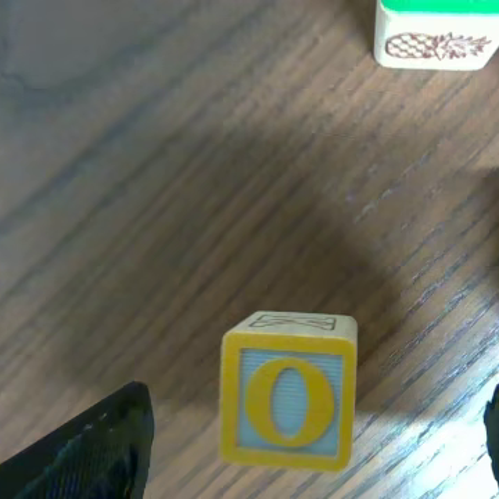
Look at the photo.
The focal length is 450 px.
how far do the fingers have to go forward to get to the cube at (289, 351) 0.2 inches
